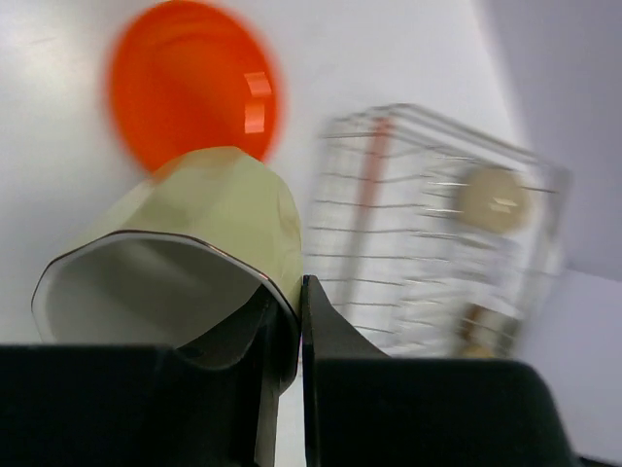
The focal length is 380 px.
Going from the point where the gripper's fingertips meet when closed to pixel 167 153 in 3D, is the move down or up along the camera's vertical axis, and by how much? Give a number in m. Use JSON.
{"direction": "up", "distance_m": 0.087}

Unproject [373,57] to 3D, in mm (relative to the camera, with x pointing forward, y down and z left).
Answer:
(436, -205, -74)

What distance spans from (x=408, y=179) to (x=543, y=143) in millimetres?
325

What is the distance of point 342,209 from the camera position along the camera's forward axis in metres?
0.46

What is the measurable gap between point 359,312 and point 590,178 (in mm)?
497

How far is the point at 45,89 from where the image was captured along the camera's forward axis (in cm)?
26.5

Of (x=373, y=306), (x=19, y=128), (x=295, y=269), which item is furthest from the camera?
(x=373, y=306)

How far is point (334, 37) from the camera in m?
0.40

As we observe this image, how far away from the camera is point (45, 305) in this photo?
119 millimetres

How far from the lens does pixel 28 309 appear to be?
0.29m

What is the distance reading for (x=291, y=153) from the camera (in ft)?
1.31

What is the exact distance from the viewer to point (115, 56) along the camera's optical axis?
273 mm

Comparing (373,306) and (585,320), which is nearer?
(373,306)

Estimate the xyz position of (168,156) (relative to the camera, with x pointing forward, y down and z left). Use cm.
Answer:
(31.8, -6.7, 11.9)

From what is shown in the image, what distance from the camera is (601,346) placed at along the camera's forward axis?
823 millimetres

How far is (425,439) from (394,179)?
19.36 inches

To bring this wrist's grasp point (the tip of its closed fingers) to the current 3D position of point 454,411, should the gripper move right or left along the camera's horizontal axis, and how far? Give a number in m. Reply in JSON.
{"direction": "right", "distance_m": 0.018}

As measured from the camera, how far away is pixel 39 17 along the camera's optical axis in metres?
0.25

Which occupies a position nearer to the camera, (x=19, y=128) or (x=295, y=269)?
(x=295, y=269)

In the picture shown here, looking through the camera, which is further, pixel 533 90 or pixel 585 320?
pixel 585 320

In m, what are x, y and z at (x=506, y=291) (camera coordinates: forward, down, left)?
(0.806, 0.118, -0.421)

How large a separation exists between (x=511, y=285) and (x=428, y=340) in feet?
0.94

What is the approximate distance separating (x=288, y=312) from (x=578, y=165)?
0.75m

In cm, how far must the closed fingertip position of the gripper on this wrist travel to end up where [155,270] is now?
6.3

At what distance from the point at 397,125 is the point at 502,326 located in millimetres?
394

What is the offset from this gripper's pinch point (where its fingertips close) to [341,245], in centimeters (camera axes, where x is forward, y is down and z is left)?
(32.7, -0.6, -4.6)

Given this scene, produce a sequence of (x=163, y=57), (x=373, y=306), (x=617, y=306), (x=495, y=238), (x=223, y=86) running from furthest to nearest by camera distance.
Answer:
1. (x=617, y=306)
2. (x=495, y=238)
3. (x=373, y=306)
4. (x=223, y=86)
5. (x=163, y=57)
